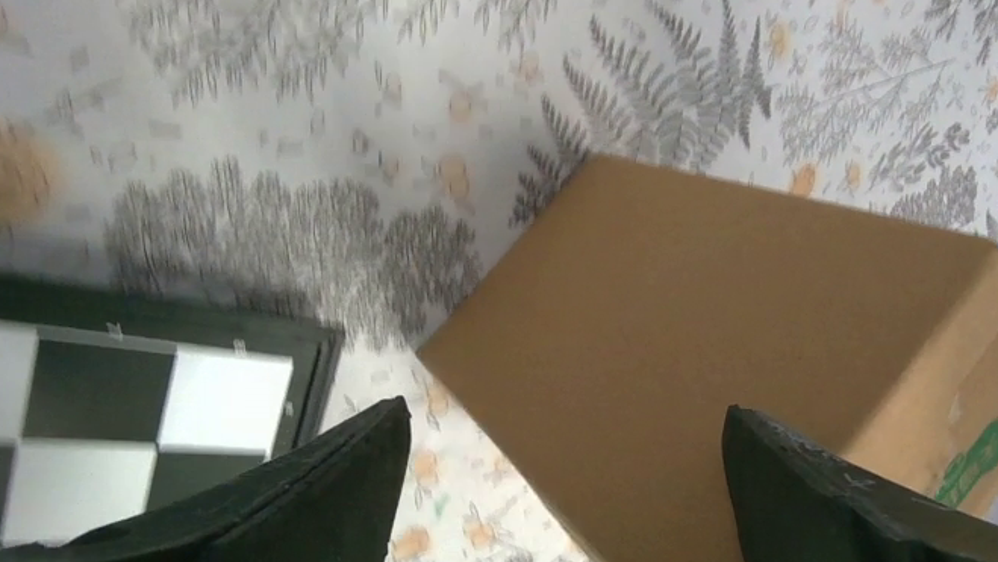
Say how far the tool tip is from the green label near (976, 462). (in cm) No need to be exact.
12 cm
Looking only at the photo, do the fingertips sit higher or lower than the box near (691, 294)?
lower
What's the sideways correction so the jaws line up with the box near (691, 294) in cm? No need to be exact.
right 4 cm
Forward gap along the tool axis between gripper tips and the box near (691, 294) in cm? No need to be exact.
6 cm
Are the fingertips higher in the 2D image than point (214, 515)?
yes
